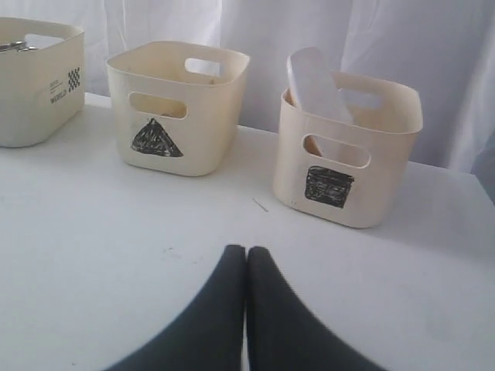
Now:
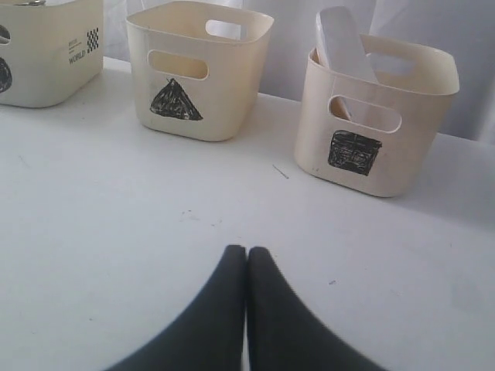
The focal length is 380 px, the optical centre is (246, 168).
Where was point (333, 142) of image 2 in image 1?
[309, 177]
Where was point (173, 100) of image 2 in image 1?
[154, 139]
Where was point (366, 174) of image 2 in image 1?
[342, 206]
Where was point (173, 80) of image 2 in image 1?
[153, 120]
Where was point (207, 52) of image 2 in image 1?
[186, 93]
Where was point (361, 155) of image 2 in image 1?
[335, 189]
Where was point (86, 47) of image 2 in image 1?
[67, 86]
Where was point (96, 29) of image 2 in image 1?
[77, 69]
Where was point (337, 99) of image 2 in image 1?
[310, 137]
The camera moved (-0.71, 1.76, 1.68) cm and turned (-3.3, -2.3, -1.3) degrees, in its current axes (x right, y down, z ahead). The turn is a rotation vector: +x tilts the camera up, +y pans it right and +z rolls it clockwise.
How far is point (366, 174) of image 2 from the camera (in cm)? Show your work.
In image 1: (342, 206)
Lens distortion: small
Corrected for the turn = (342, 206) rotated by (3.3, 2.3, 1.3) degrees = (357, 187)
Disparity in y = 187 - 174 = 13 px
Pixels from centre = 187 - 168 = 19 px
Depth = (focal length * move down - pixels from centre * move ahead) / disparity = (380 * 1.76 - 19 * 1.68) / 13 = (668.8 - 31.92) / 13 = 636.88 / 13 = 49.0 cm
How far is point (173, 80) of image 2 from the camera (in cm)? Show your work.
In image 1: (153, 120)
Lens distortion: small
Corrected for the turn = (153, 120) rotated by (3.3, 2.3, 1.3) degrees = (170, 96)
Disparity in y = 96 - 80 = 16 px
Pixels from centre = 96 - 168 = -72 px
Depth = (focal length * move down - pixels from centre * move ahead) / disparity = (380 * 1.76 - (-72) * 1.68) / 16 = (668.8 - (-120.96)) / 16 = 789.76 / 16 = 49.4 cm
